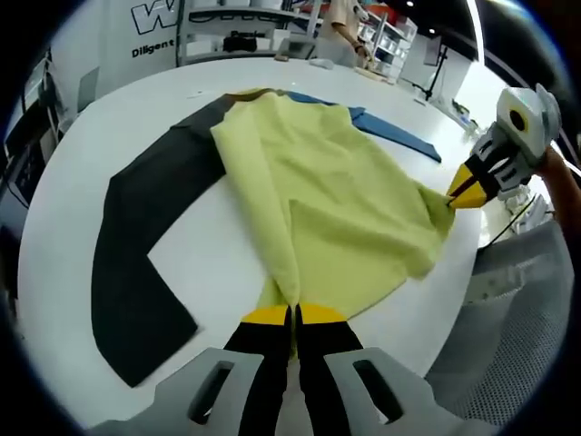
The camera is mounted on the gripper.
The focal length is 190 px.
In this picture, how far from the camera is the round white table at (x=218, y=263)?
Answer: 13.2 centimeters, roughly.
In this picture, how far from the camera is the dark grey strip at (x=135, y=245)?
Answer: 12.1 centimeters, roughly.
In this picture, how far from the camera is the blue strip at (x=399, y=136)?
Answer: 35.1 centimeters, roughly.
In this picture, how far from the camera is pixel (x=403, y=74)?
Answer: 323.9 centimeters, roughly.
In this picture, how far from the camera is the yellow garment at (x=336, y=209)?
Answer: 17.6 centimeters, roughly.
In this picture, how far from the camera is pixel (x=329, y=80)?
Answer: 57.7 centimeters, roughly.
